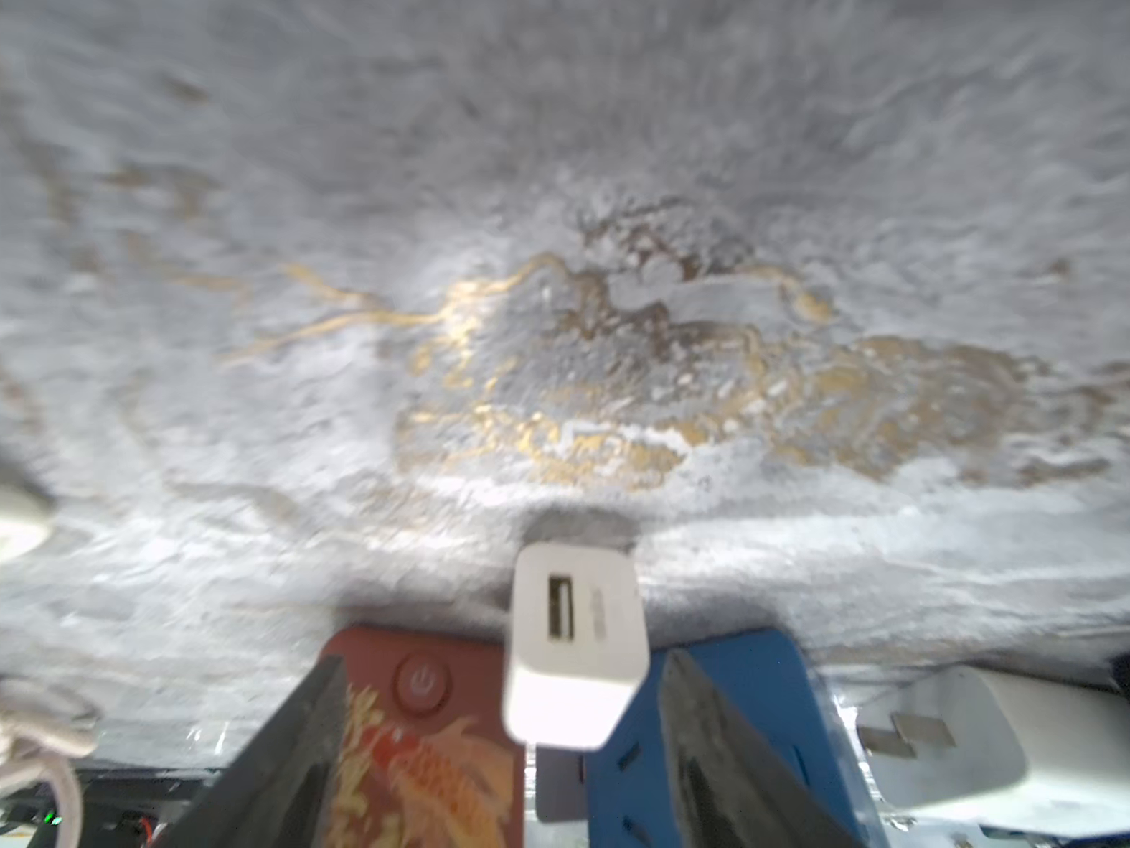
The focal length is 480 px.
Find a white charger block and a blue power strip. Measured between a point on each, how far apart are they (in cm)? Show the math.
White charger block: at (580, 640), depth ≈ 9.1 cm
Blue power strip: at (756, 666), depth ≈ 11.7 cm
Gap in the image plane ≈ 5.0 cm
Depth gap = 11.7 - 9.1 = 2.6 cm
Total distance = √(gap in the image plane² + depth gap²) = √(5.0² + 2.6²) = 5.6 cm
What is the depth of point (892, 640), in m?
0.12
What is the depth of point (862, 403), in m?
0.08
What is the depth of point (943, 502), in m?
0.09
